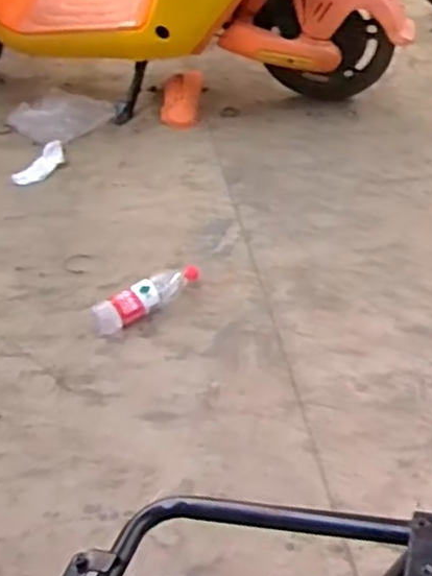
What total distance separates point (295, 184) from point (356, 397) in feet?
1.95

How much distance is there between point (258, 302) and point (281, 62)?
26.81 inches

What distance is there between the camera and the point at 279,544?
3.221ft

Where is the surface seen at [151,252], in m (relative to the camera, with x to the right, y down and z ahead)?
(-0.126, -0.072, 1.450)

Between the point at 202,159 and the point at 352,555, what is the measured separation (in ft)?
3.31

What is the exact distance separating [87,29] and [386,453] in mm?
1184

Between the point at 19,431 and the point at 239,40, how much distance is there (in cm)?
106.2

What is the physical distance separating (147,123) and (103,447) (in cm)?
95.4

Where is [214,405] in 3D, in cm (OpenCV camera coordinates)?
(-0.1, 19.3, 118.6)

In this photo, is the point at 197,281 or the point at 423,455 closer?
the point at 423,455

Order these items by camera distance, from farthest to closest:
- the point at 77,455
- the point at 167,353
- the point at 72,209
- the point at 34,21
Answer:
1. the point at 34,21
2. the point at 72,209
3. the point at 167,353
4. the point at 77,455

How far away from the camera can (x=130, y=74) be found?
1852mm

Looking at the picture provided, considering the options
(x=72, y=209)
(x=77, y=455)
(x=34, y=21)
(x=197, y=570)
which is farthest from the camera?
(x=34, y=21)

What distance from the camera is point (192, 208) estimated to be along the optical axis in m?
1.55

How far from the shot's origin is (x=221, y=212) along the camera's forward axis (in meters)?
1.54

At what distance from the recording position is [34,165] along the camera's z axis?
1660 mm

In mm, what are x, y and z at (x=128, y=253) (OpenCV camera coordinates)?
(-170, -70, 1444)

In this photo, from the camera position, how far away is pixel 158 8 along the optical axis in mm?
1673

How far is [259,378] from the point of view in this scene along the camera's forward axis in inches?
48.07

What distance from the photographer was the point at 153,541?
101.5cm

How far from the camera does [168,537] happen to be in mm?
1021

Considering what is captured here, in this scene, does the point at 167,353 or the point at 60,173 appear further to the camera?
the point at 60,173

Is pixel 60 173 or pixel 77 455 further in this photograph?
pixel 60 173
